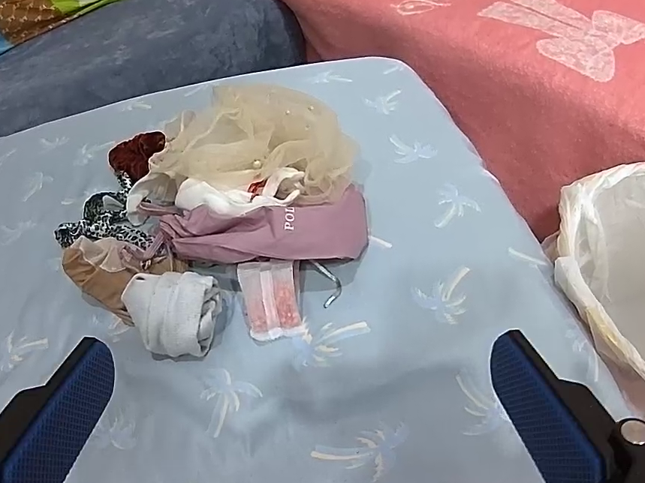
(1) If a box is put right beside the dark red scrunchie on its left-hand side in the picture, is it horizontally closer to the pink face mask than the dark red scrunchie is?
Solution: no
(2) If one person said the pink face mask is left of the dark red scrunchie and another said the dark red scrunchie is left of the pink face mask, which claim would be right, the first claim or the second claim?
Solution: the second claim
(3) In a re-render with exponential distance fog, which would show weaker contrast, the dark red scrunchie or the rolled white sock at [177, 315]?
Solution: the dark red scrunchie
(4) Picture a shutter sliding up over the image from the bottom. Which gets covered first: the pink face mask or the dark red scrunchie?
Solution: the pink face mask
